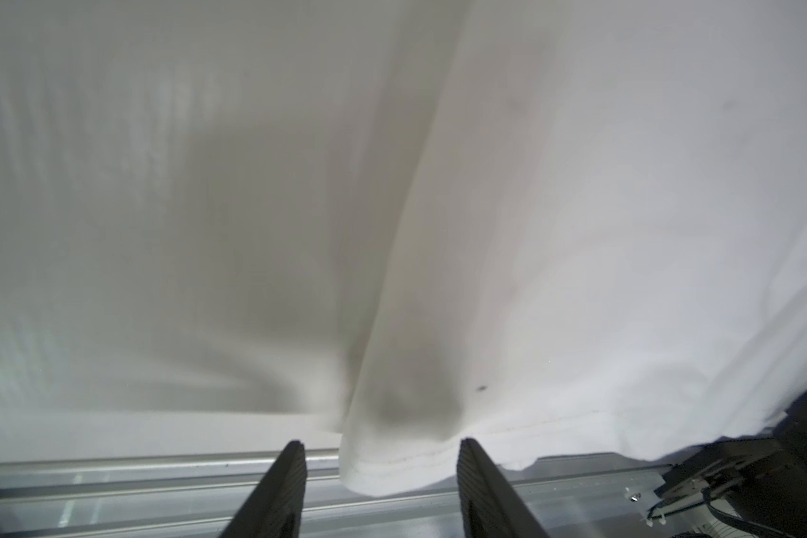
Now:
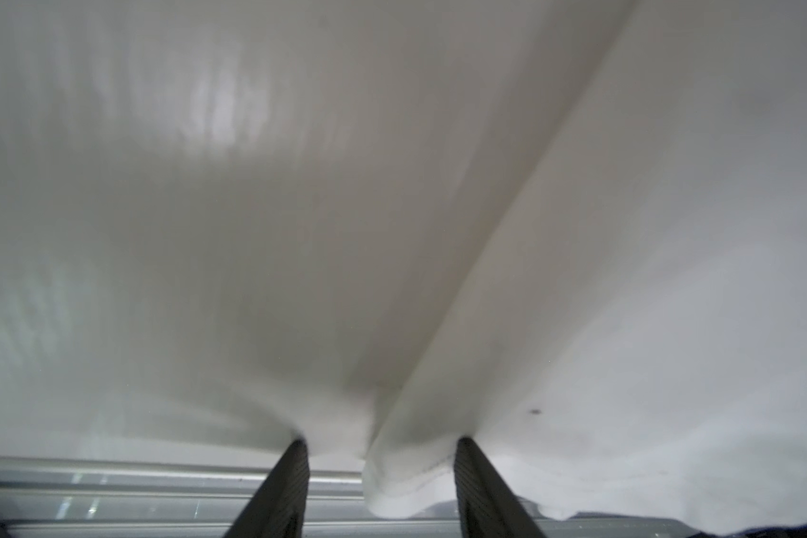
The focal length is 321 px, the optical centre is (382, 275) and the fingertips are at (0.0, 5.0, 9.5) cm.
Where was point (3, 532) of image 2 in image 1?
out of view
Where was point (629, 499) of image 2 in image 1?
[573, 439]
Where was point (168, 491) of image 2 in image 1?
[162, 485]
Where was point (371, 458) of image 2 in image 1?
[347, 434]
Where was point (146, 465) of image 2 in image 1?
[138, 455]
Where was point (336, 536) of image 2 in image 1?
[326, 521]
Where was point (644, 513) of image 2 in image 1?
[588, 451]
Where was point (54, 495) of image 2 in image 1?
[53, 501]
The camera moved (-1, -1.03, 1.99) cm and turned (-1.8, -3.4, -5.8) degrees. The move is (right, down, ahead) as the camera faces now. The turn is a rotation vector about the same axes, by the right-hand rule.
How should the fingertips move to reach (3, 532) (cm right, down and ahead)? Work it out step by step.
Same point in image 1: out of view, so can't triangulate
Estimated depth ≈ 10.3 cm
Right of the camera ≈ -12.2 cm
Down from the camera ≈ 7.8 cm
Offset = (right, down, depth) − fingertips = (-12.2, 7.8, 10.3) − (0.0, 5.0, 9.5) = (-12.2, 2.8, 0.8) cm
Between the fingers? no
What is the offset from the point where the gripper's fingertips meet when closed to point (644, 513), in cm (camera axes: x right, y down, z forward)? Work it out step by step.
Same point in image 1: (588, 451)
Lens distortion: small
Corrected for the turn = (588, 451) rotated by (1.8, 3.4, 5.8) degrees = (593, 466)
Disparity in x = 593 − 644 = -51 px
Pixels from centre = 593 − 382 = 211 px
Depth = (focal length × move right − pixels from centre × move ahead) ÷ disparity = (321 × (-1) − 211 × 1.99) ÷ (-51) = (-321 − 419.89) ÷ (-51) = -740.89 ÷ (-51) = 14.5 cm
Right of the camera ≈ 11.9 cm
Down from the camera ≈ 10.1 cm
Offset = (right, down, depth) − fingertips = (11.9, 10.1, 14.5) − (0.0, 5.0, 9.5) = (11.9, 5.1, 5.0) cm
Between the fingers? no
